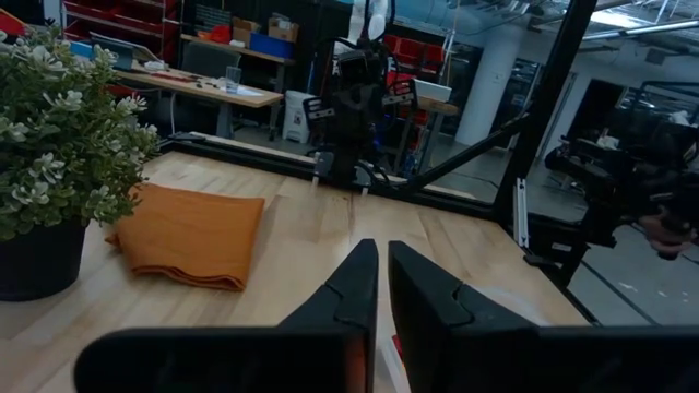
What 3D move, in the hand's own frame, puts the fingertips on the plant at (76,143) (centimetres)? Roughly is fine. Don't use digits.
left by twenty-one centimetres, up by one centimetre and forward by fifteen centimetres

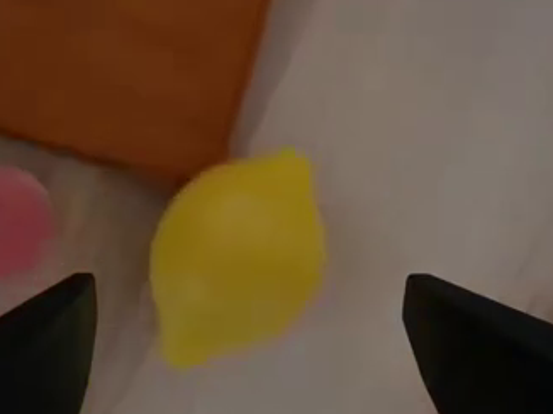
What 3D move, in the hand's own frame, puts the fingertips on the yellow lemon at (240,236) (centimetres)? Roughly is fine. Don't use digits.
left by zero centimetres, up by one centimetre and forward by two centimetres

